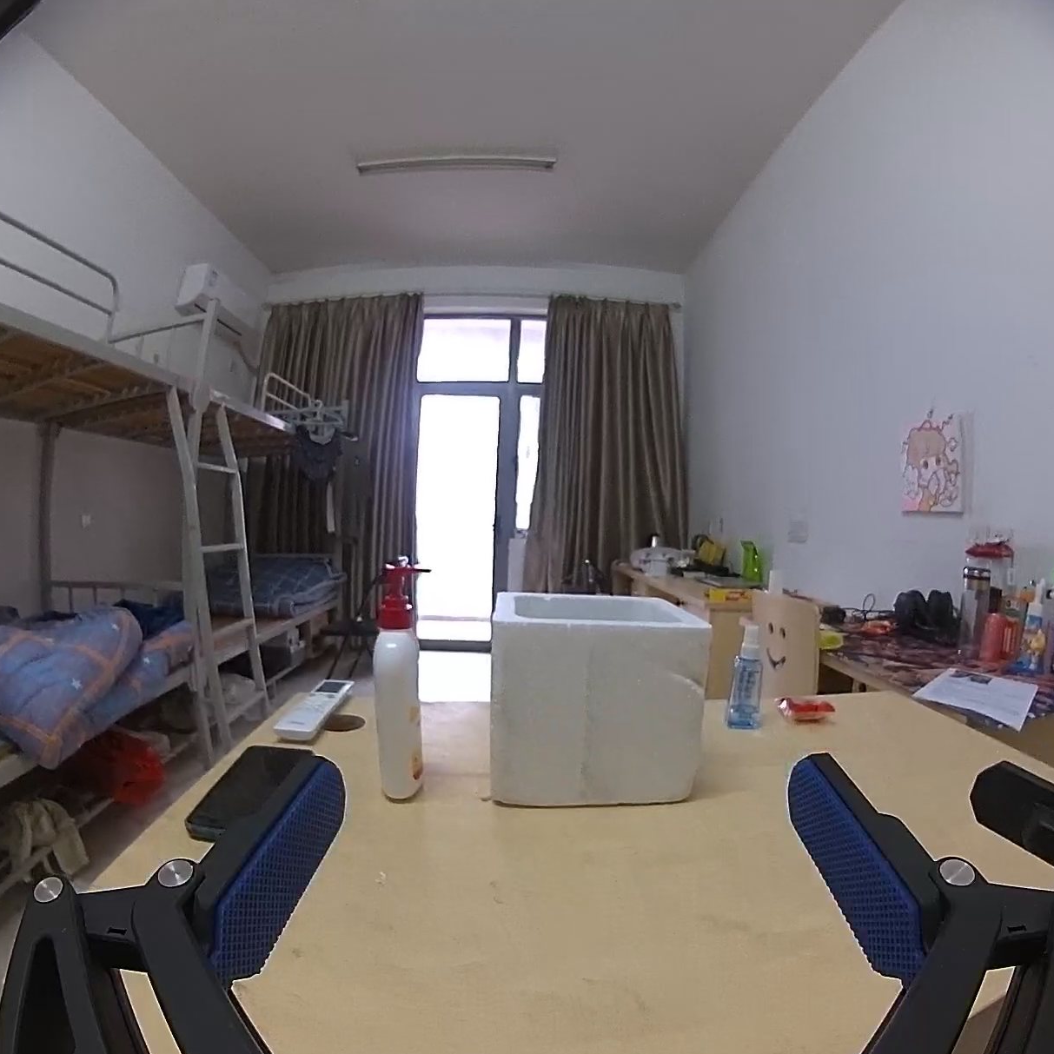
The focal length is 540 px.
Input: For a 0.3 m opening, is the white foam box at (597, 680) narrow enough? Yes or no?
Output: Yes
Input: How far are the white foam box at (597, 680) and the phone at (264, 766) from each other?
Output: Best guess: 0.319 m.
